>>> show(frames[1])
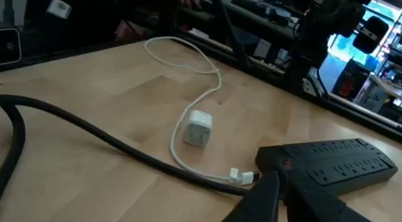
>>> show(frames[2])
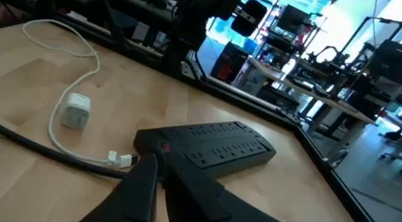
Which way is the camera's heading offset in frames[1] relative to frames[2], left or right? Left
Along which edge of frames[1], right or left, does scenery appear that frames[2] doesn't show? Left
